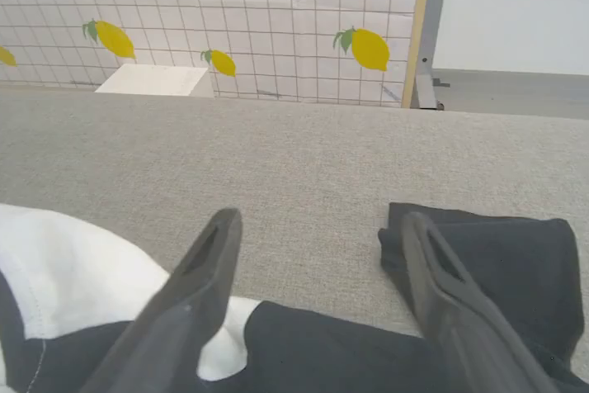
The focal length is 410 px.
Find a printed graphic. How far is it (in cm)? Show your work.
Location: (359, 40)
Edge pixels: (341, 31), (387, 62)
Apparent size = sqrt((387 - 341)^2 + (62 - 31)^2) = 55 px
Real size ≈ 11.0 cm
Depth = focal length * real size / apparent size = 410 * 11.0 / 55 = 82.0 cm
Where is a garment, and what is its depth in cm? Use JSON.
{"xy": [516, 253], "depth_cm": 22.7}
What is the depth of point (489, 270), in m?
0.227
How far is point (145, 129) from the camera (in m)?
0.370
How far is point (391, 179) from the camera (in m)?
0.316
